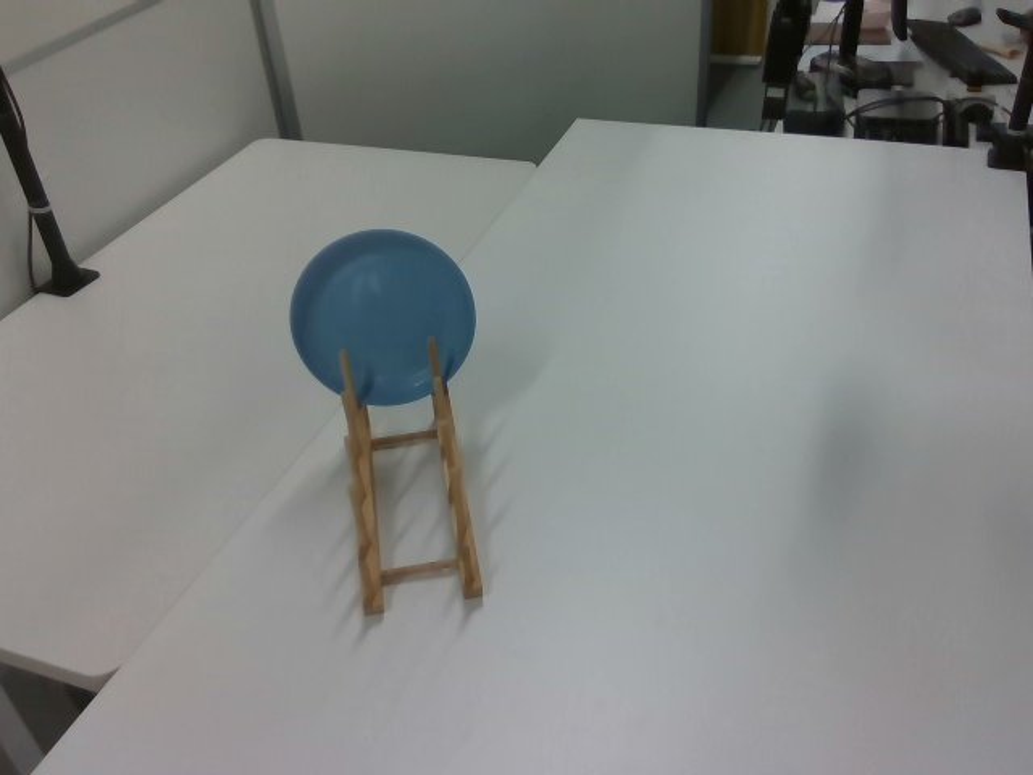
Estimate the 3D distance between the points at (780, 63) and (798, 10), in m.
0.117
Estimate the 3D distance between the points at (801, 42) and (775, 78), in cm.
4.8
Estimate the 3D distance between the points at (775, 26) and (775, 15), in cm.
5.1
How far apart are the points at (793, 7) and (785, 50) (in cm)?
4.4
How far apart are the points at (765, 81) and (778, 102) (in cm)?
3.5
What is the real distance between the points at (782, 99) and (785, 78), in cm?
4.0
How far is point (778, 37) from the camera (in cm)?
91.9
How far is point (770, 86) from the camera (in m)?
0.961
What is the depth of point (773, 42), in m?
0.922
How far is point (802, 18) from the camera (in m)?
0.950
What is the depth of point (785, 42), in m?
0.919
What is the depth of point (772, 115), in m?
0.981
